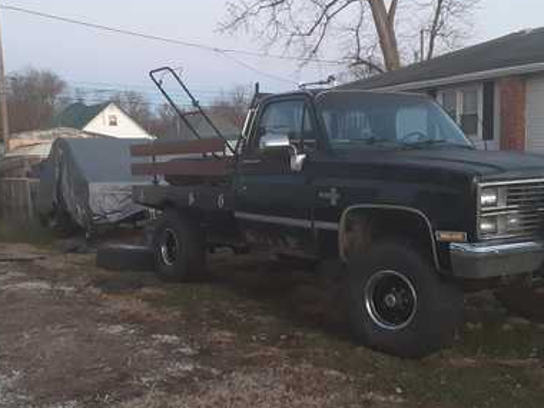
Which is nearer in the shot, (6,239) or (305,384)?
(305,384)

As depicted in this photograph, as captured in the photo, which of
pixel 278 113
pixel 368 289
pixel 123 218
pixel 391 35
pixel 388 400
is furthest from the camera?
pixel 391 35

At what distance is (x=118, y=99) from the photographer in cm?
7942

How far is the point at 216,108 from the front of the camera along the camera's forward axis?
54349 mm

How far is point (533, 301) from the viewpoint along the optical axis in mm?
6389

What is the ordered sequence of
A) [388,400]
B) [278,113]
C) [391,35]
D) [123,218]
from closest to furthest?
[388,400], [278,113], [123,218], [391,35]

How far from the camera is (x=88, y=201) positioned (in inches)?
484

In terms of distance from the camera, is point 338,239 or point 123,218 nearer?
point 338,239

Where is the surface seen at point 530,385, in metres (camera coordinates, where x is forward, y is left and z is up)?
(4.83, -1.72, -1.21)

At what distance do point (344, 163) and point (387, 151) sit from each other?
38 cm

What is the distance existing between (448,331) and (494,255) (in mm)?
673

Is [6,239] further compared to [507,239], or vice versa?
[6,239]

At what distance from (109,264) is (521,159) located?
5.97 metres

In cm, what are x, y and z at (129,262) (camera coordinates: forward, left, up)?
(949, 185, -76)

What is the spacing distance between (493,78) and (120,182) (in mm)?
9556

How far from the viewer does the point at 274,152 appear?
6.62 meters

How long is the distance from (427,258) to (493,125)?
13231 mm

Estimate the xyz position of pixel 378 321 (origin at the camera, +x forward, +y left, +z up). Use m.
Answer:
(5.53, -0.81, -0.89)

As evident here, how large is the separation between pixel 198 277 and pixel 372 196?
11.5ft

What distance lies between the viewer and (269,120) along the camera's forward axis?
7.05 meters

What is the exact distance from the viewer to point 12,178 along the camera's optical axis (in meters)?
18.4

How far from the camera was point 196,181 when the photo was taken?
827cm

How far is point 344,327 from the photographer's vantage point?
638 centimetres
